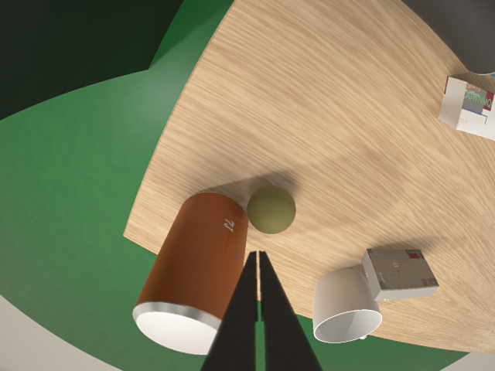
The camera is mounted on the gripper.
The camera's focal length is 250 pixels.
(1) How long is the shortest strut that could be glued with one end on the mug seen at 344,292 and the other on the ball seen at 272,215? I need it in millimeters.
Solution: 99
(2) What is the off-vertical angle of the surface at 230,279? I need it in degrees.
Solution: 0
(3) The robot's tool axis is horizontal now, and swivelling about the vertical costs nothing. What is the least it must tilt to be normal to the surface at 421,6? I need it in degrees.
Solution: 9
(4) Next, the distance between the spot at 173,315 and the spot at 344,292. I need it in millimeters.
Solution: 180
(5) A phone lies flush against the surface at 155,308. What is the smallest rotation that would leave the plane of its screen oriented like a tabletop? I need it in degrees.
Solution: 43
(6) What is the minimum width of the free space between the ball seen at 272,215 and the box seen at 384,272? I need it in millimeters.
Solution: 103
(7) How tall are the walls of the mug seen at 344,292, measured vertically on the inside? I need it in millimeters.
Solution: 57
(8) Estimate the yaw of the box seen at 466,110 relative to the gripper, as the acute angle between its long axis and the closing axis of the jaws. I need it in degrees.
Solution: 5
